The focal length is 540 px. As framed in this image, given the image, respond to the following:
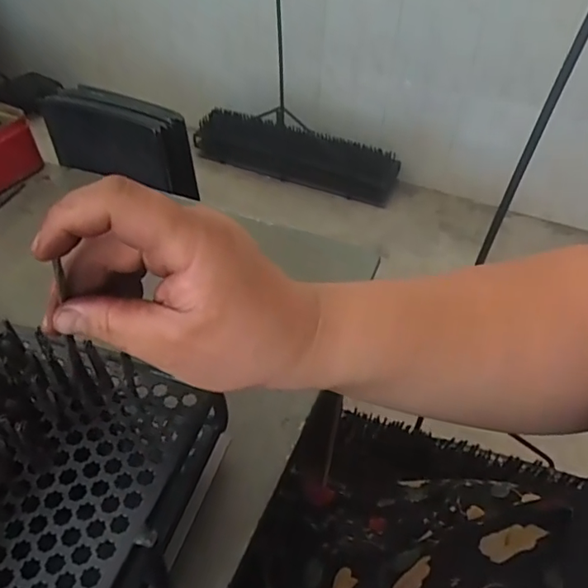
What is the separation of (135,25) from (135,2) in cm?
5.9

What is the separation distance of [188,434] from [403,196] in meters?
1.288

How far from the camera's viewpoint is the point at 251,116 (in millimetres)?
1500

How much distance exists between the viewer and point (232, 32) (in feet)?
4.207

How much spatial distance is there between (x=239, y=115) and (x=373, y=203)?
44.6 centimetres

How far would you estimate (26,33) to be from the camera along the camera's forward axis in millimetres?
1568

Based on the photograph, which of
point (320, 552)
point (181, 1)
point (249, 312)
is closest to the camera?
point (249, 312)

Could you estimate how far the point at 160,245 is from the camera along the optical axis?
0.215m

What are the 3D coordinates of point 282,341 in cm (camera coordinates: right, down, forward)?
(-0.5, 2.1, 24.4)

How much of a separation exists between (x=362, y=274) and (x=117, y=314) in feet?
1.108

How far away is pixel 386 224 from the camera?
4.723 feet

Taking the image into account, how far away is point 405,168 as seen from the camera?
5.344ft

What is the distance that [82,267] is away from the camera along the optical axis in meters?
0.237

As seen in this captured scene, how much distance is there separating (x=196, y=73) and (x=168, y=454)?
1396mm

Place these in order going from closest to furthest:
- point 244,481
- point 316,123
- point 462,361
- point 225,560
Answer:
point 462,361
point 225,560
point 244,481
point 316,123

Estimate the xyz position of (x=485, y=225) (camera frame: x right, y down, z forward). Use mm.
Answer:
(504, -182, 1424)

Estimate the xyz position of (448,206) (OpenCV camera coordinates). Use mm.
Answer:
(417, -234, 1454)

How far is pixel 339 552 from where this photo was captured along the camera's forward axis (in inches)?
16.02

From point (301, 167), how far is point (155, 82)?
0.512 meters

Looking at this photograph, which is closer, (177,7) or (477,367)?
(477,367)

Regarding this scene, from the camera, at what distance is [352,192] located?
1.453m

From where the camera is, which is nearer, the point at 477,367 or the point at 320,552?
the point at 477,367

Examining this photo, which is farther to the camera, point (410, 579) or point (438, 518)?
point (438, 518)
